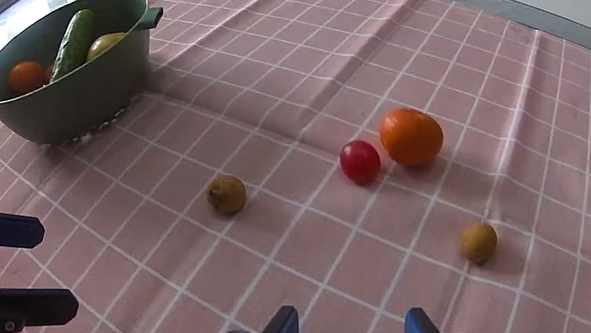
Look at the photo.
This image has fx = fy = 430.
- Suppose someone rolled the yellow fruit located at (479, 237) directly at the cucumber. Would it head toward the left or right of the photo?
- left
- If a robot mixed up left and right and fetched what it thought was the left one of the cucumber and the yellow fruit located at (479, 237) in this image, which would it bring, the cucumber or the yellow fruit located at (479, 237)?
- the yellow fruit
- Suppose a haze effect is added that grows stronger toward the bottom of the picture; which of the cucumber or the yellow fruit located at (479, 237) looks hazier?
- the yellow fruit
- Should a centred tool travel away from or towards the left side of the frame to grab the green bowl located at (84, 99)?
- towards
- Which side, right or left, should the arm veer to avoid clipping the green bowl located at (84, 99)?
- right
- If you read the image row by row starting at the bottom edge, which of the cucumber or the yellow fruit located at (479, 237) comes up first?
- the yellow fruit
